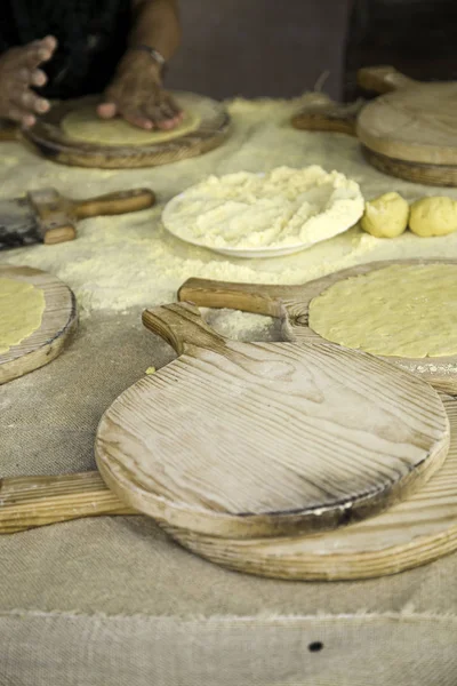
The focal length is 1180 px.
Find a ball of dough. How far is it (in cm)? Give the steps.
Location: (386, 216)
Endpoints: (363, 229), (407, 204)
Size in pixels = sqrt((407 - 363)^2 + (229 - 204)^2) = 51 px
Actual size: about 5.6 cm
Depth = focal length * actual size / size in pixels = 1180 * 5.6 / 51 = 129.6 cm
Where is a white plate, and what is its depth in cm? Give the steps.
Location: (242, 250)
Endpoints: (162, 223), (350, 228)
Size in pixels = sqrt((350 - 162)^2 + (228 - 223)^2) = 188 px
Actual size: about 20.3 cm
Depth = focal length * actual size / size in pixels = 1180 * 20.3 / 188 = 127.4 cm
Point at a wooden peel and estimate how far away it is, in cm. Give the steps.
Location: (128, 153)
Endpoints: (30, 142), (229, 130)
Size in pixels = sqrt((229 - 30)^2 + (142 - 130)^2) = 199 px
Actual size: about 27.0 cm
Depth = focal length * actual size / size in pixels = 1180 * 27.0 / 199 = 160.1 cm
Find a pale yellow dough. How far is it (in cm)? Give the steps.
Location: (120, 129)
Endpoints: (62, 127), (194, 129)
Size in pixels = sqrt((194 - 62)^2 + (129 - 127)^2) = 132 px
Actual size: about 18.3 cm
Depth = focal length * actual size / size in pixels = 1180 * 18.3 / 132 = 163.6 cm
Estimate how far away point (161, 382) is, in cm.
101.8
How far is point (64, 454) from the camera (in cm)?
104.7
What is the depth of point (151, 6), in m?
1.864
